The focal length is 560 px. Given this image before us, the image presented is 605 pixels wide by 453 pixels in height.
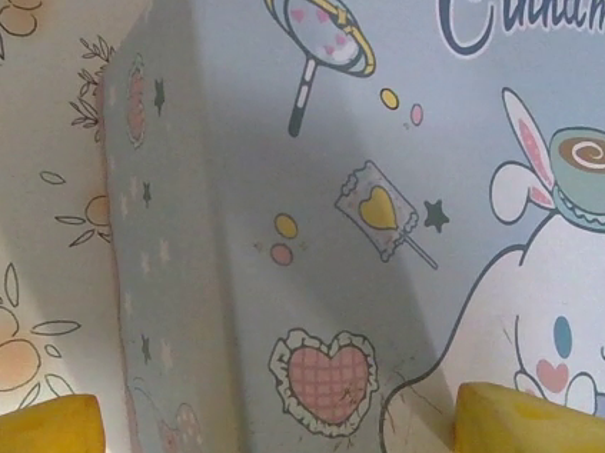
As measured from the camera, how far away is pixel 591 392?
116 mm

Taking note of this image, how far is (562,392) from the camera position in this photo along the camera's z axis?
0.366ft

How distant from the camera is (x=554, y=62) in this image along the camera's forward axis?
120 millimetres

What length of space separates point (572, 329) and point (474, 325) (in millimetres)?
28

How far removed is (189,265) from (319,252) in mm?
21

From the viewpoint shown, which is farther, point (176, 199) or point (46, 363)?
point (46, 363)

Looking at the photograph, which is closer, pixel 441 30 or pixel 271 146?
pixel 271 146

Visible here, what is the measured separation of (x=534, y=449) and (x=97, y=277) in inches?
4.17

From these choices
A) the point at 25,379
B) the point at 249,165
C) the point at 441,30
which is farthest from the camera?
the point at 25,379

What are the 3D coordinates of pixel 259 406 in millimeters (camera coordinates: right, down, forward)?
(-6, 25, 78)

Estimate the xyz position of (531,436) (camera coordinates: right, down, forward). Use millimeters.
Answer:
(29, 27, 74)

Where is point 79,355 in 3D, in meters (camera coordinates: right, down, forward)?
(-0.055, 0.032, 0.134)

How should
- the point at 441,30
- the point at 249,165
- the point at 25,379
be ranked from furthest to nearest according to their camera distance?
the point at 25,379 → the point at 441,30 → the point at 249,165

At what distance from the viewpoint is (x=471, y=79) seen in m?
0.106

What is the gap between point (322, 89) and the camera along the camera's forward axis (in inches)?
3.44

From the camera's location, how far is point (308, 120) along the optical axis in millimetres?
86

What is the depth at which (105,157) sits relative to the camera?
13.9cm

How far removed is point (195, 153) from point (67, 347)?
0.078 metres

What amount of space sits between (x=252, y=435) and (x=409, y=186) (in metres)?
0.047

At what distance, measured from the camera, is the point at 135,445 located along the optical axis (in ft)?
0.439

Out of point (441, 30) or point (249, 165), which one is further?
point (441, 30)

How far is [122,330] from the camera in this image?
0.135m

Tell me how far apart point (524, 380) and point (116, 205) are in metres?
0.095
